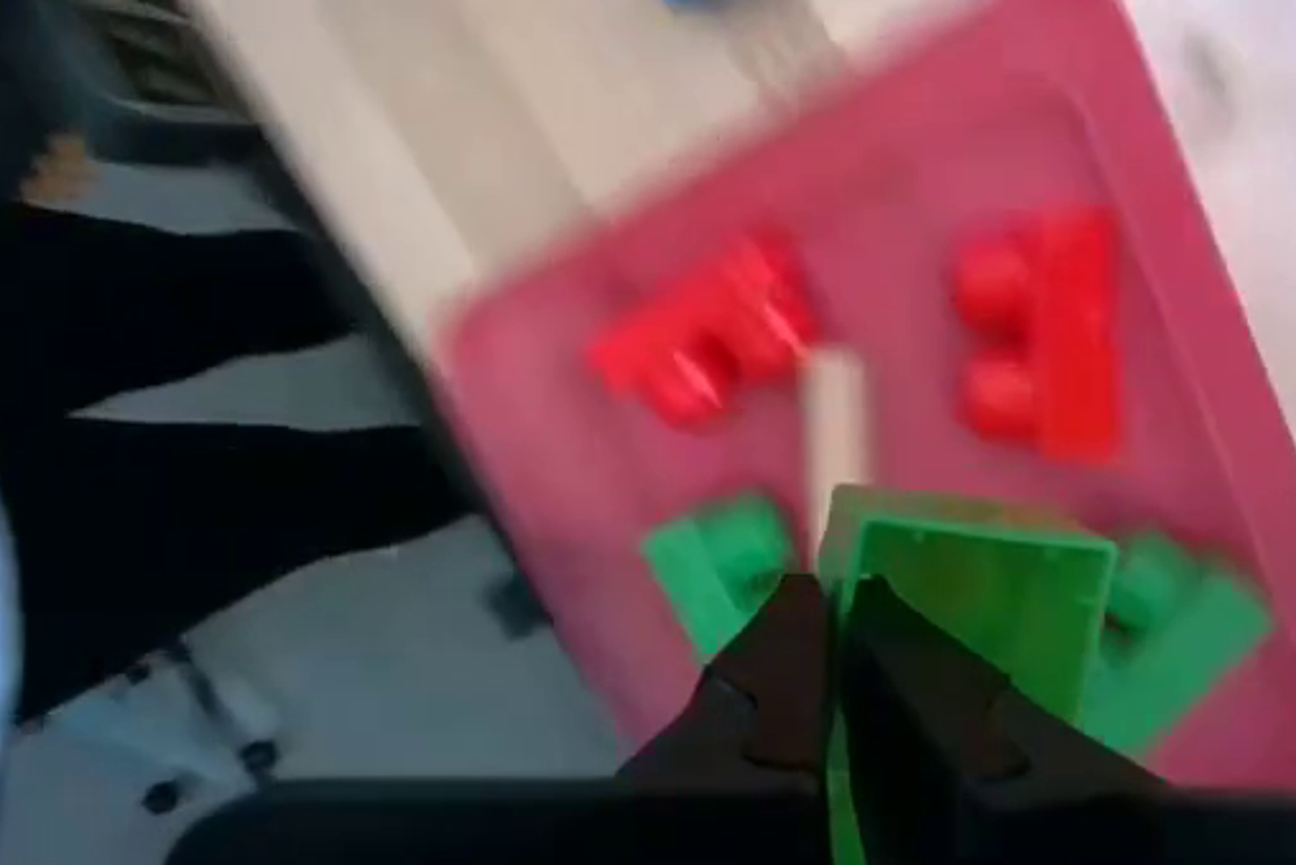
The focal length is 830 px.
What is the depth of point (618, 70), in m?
0.256
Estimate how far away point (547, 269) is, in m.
0.270
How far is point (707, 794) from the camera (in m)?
0.035
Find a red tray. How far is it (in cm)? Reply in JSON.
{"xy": [1008, 123], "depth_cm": 22.5}
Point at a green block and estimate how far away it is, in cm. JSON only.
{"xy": [720, 552], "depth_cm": 25.9}
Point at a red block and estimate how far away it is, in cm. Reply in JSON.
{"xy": [720, 335], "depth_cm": 23.8}
